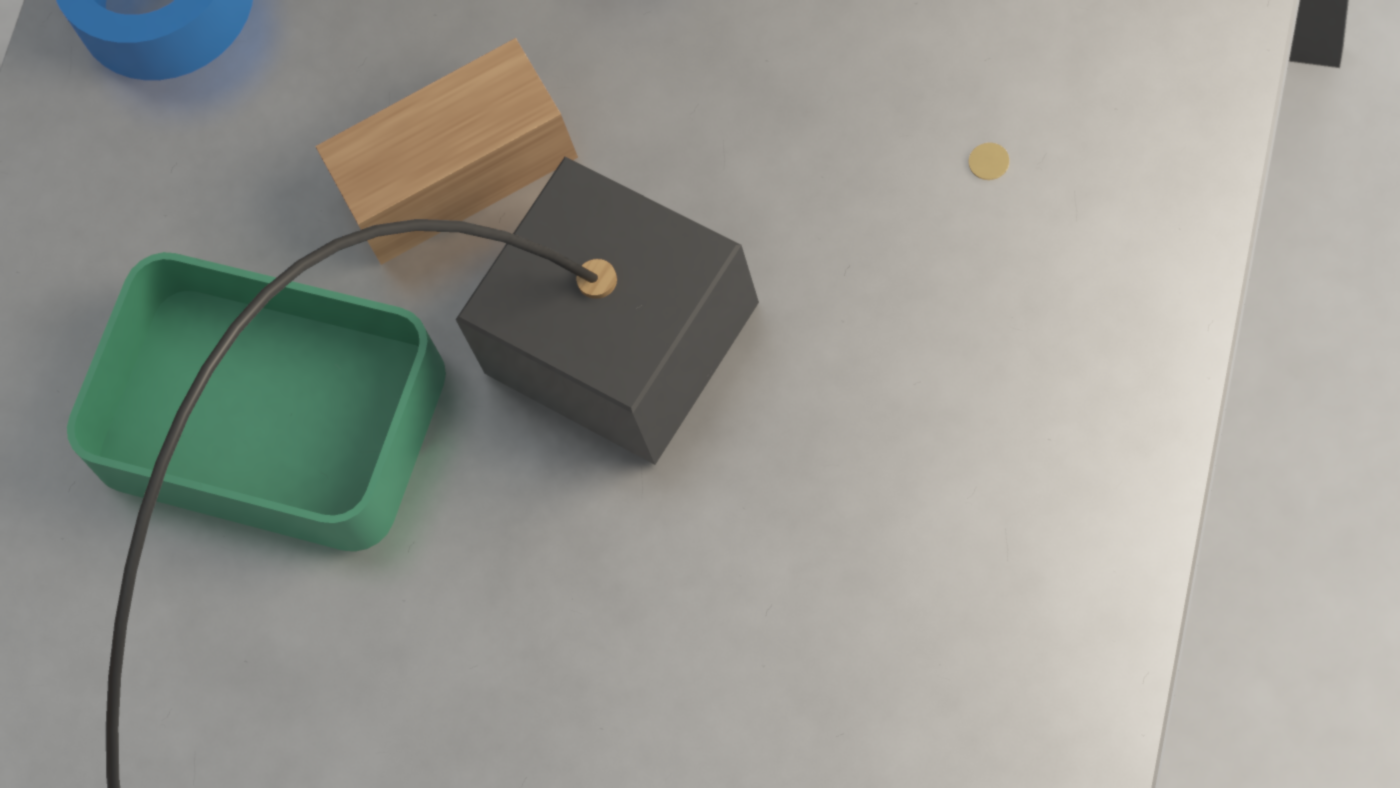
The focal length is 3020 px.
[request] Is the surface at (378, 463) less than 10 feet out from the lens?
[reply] Yes
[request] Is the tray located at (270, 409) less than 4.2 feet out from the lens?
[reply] No
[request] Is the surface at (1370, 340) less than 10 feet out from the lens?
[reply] Yes
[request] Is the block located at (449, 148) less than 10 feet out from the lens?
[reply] Yes
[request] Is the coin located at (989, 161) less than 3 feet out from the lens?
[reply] No
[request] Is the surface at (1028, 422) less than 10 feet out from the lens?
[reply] Yes
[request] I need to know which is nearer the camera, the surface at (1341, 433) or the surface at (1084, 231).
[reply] The surface at (1084, 231)
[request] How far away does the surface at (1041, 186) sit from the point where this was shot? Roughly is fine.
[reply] About 6 feet
